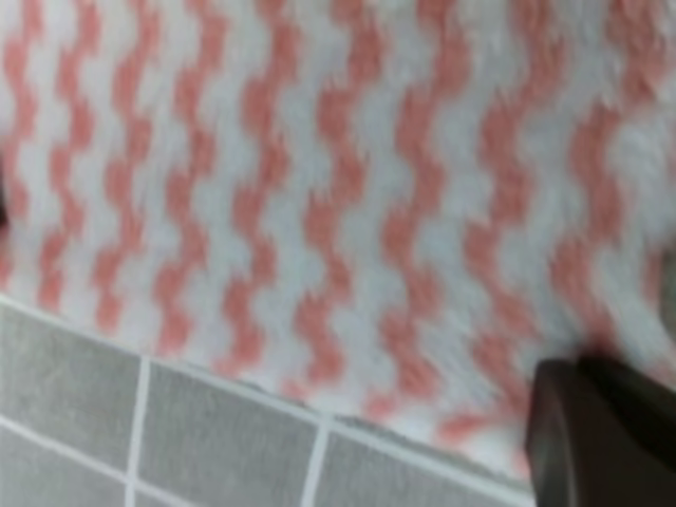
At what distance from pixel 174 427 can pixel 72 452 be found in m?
0.038

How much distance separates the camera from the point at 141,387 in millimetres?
169

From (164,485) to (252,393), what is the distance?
43 millimetres

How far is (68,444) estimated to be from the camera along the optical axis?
18.4cm

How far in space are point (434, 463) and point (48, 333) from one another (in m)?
0.107

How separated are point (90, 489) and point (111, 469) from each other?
1.2 centimetres

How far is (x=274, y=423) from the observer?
157 mm

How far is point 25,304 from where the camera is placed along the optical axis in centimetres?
17.5

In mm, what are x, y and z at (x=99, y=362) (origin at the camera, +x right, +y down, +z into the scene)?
(-60, 24, 171)

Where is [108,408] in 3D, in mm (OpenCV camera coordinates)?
(-59, 37, 175)

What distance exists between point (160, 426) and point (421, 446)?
7.0 cm

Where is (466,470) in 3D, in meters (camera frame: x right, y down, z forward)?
(0.030, 0.043, 0.141)

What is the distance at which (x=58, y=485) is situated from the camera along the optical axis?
0.190m

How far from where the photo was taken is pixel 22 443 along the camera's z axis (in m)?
0.191

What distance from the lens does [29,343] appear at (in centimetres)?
17.9

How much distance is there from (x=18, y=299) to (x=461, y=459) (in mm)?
123

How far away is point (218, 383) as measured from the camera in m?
0.160

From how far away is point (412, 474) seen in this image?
0.481 feet
